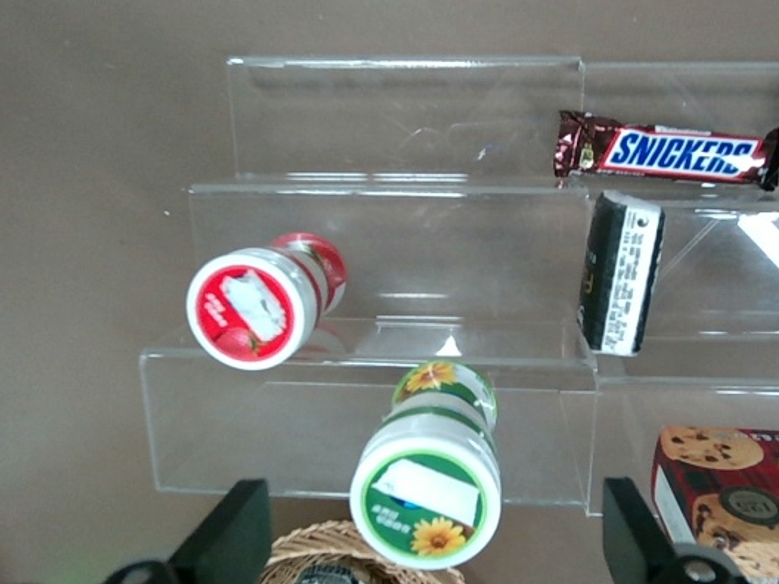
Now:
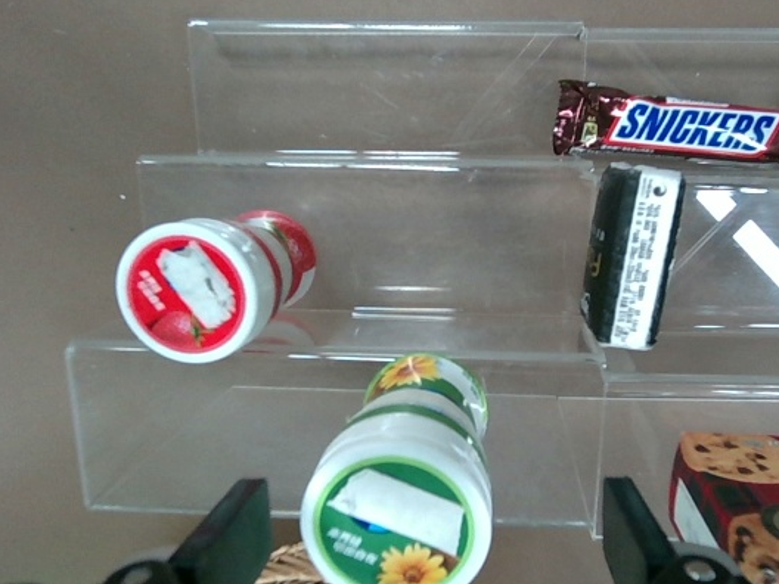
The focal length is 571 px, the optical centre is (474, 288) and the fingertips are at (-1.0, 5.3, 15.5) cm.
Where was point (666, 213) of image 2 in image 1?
[648, 240]
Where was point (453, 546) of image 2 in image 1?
[470, 519]
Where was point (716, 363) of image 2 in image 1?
[695, 366]
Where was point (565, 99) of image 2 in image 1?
[565, 127]
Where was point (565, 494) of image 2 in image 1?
[563, 478]
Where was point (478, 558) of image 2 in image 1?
[490, 529]
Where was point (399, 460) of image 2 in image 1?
[427, 452]
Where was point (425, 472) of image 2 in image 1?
[448, 461]
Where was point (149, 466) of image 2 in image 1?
[210, 455]
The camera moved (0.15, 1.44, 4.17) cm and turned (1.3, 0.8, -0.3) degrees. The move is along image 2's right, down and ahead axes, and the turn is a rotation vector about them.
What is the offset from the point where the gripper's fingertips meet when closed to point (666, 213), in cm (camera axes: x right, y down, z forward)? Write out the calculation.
In image 1: (648, 240)
Lens distortion: small
With the camera's turn undone = (648, 240) rotated by (-1.3, -0.8, 0.3) degrees = (639, 254)
Parallax in y = 254 - 213 = 41 px
Pixels from centre = 254 - 288 = -34 px
Depth = (focal length · move down - pixels from centre · move ahead) / parallax = (571 · 1.44 - (-34) · 4.17) / 41 = (822.24 - (-141.78)) / 41 = 964.02 / 41 = 23.5 cm
Right of the camera = (x - centre x) · depth / focal length = (666 - 474) · 23.5 / 571 = 7.9 cm
Down from the camera = (y - centre y) · depth / focal length = (213 - 288) · 23.5 / 571 = -3.1 cm
Offset = (right, down, depth) - fingertips = (7.9, -3.1, 23.5) - (-1.0, 5.3, 15.5) = (8.9, -8.4, 8.0) cm
Between the fingers? no
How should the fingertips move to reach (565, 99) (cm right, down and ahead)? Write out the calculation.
In image 1: (565, 127)
Lens distortion: small
With the camera's turn undone = (565, 127) rotated by (-1.3, -0.8, 0.3) degrees = (557, 142)
Parallax in y = 142 - 99 = 43 px
Pixels from centre = 142 - 288 = -146 px
Depth = (focal length · move down - pixels from centre · move ahead) / parallax = (571 · 1.44 - (-146) · 4.17) / 43 = (822.24 - (-608.82)) / 43 = 1431.06 / 43 = 33.3 cm
Right of the camera = (x - centre x) · depth / focal length = (565 - 474) · 33.3 / 571 = 5.3 cm
Down from the camera = (y - centre y) · depth / focal length = (99 - 288) · 33.3 / 571 = -11.0 cm
Offset = (right, down, depth) - fingertips = (5.3, -11.0, 33.3) - (-1.0, 5.3, 15.5) = (6.3, -16.3, 17.8) cm
Between the fingers? no
